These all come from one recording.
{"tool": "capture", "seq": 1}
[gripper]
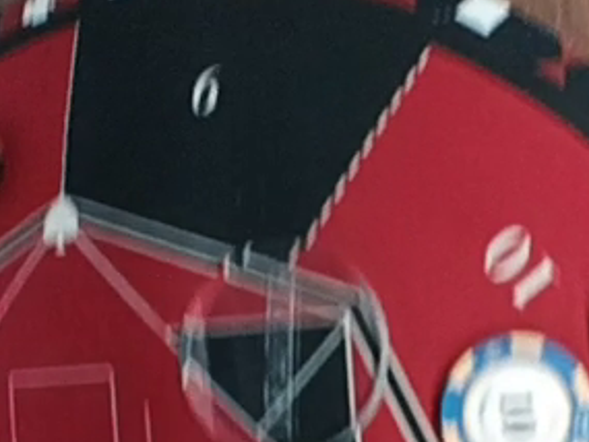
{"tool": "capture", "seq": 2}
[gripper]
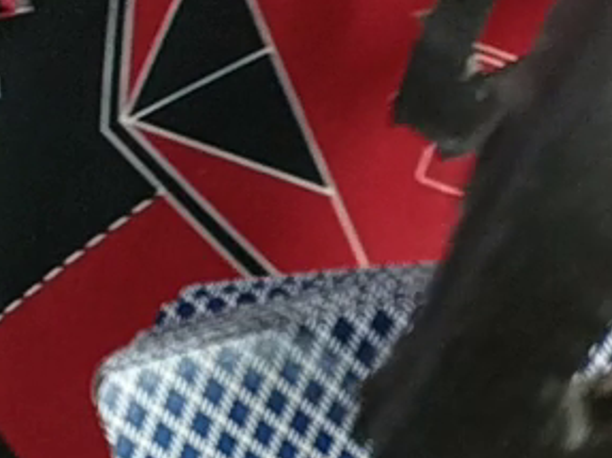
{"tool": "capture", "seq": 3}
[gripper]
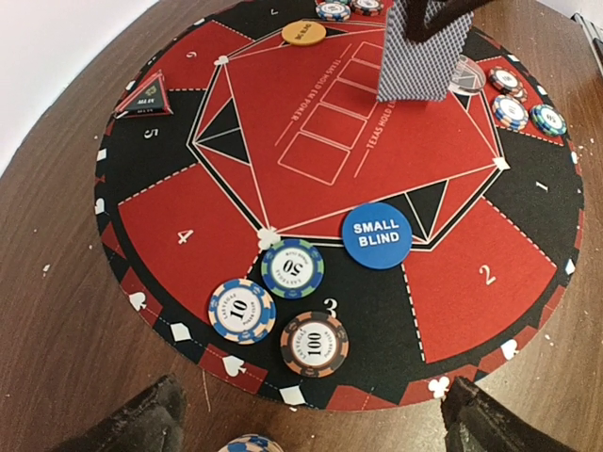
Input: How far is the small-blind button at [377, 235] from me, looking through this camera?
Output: 211 mm
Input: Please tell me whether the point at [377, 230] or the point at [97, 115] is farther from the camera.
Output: the point at [97, 115]
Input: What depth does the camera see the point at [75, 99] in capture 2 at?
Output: 188 mm
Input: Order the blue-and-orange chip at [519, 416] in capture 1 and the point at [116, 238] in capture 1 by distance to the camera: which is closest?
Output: the blue-and-orange chip at [519, 416] in capture 1
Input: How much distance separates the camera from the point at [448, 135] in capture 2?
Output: 132 mm
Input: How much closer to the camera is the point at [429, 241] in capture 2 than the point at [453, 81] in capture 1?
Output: 28 mm
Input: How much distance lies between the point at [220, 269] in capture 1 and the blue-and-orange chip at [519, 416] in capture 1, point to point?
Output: 97 mm
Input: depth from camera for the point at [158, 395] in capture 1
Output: 207 mm
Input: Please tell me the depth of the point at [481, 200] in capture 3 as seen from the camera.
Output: 225 mm
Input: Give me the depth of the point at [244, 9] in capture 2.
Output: 183 mm
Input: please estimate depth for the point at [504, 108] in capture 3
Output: 254 mm
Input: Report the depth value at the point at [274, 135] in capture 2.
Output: 178 mm
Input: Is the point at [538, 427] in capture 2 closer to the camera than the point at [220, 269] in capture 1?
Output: yep
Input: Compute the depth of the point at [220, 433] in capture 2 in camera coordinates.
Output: 70 mm
